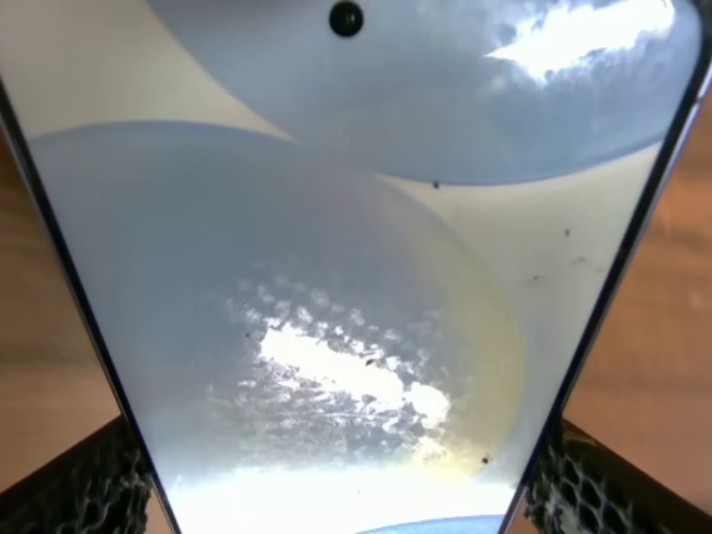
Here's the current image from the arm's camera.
Which is closer to where the photo was taken from, the point at (x=140, y=295) or the point at (x=591, y=370)? Tell me briefly.

the point at (x=140, y=295)

Tell me the distance between the camera and the point at (x=619, y=442). Tell me briefly.

Close to 21.4 cm.

Ranking the point at (x=0, y=426) and the point at (x=605, y=481) by distance from the camera, which comes out farther? Answer in a sentence.

My answer is the point at (x=0, y=426).

Need depth of the point at (x=432, y=344) from the camera. Tell me briefly.

Roughly 7.1 cm from the viewpoint.

Check: the point at (x=12, y=223) nearer than 5 cm to camera? (Y/N)

N

distance from the point at (x=140, y=295) to the point at (x=0, y=426)? Tell me briefly.

roughly 10.1 cm

Distance between the point at (x=432, y=344) and the point at (x=12, y=223) please
Tell me briefly.

About 7.2 cm apart.

